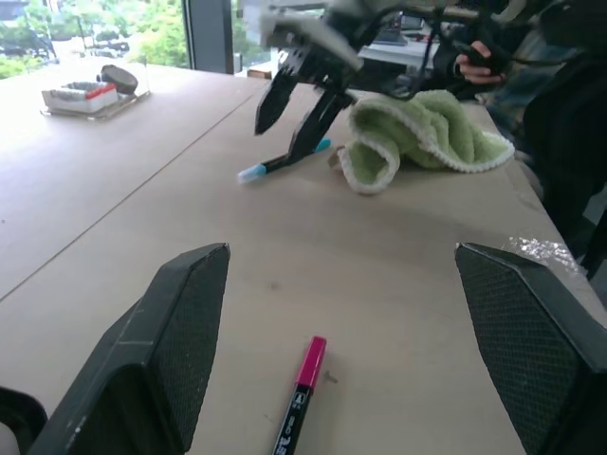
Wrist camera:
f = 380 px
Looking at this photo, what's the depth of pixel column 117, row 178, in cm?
33.5 centimeters

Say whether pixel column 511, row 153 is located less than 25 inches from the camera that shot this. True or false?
true

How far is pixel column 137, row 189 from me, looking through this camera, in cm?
31.9 centimeters

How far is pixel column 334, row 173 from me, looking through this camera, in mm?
350 millimeters

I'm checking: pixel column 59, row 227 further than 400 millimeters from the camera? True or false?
false

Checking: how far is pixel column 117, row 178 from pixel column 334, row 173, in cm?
19.7 centimeters

